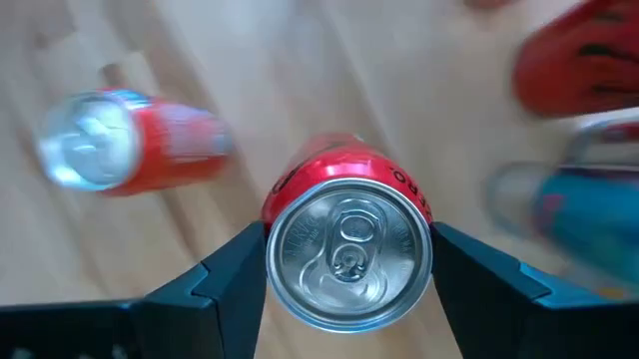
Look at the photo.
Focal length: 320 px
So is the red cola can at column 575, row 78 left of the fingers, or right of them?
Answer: Right.
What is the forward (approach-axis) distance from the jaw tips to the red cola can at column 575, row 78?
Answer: 3.5 inches.
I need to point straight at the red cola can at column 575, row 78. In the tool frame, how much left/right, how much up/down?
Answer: 4.9 inches to the right / 1.8 inches up.
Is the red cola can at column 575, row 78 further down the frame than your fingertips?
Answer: No.
